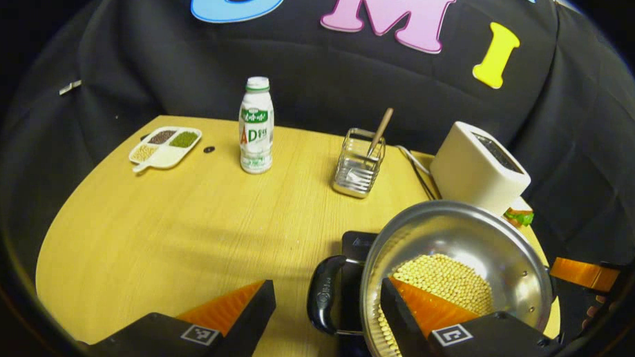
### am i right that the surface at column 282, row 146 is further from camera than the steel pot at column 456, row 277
yes

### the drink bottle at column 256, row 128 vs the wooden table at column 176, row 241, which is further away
the drink bottle

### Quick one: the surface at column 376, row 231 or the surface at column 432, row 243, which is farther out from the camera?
the surface at column 376, row 231

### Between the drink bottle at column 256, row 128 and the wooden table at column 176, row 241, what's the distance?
24.7 cm

